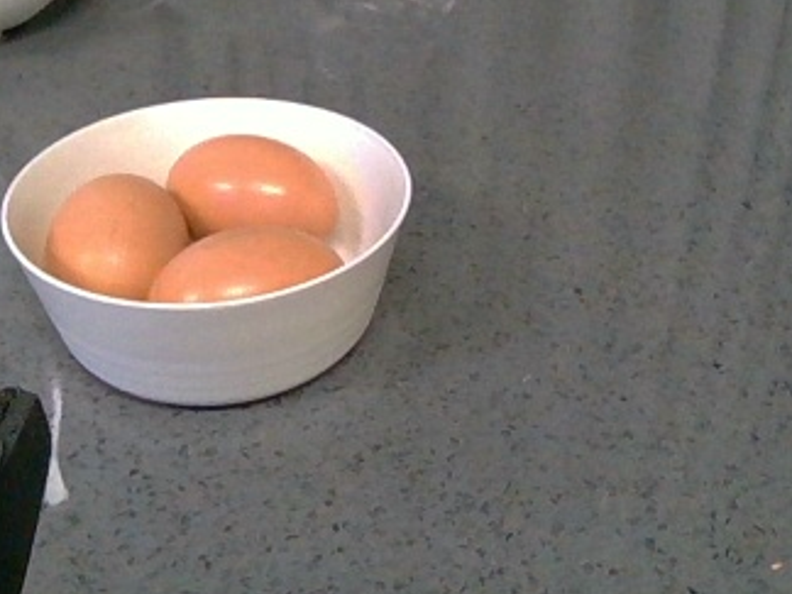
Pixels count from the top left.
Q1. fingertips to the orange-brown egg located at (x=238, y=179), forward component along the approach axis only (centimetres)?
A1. 18.9 cm

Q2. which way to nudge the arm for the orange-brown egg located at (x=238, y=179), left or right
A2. left

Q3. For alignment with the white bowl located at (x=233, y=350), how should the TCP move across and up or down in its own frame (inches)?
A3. 1.5 in left and 3.4 in down

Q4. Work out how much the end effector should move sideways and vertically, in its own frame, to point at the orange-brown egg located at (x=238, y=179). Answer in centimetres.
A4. 4.2 cm left and 7.7 cm down

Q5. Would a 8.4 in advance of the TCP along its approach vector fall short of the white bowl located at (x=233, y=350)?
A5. no

